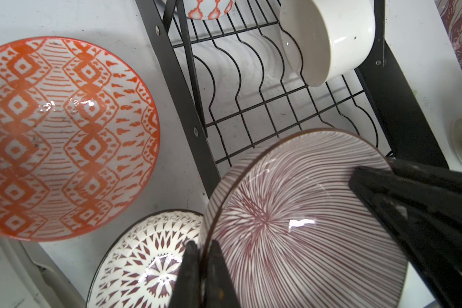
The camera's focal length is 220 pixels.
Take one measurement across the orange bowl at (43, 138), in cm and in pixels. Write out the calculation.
Real size ~ 11.5 cm
Opposite edges: (34, 241), (54, 36)
Apparent size = sqrt((54 - 34)**2 + (241 - 36)**2) = 206 px
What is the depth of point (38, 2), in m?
0.230
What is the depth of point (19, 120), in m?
0.155
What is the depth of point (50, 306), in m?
0.149
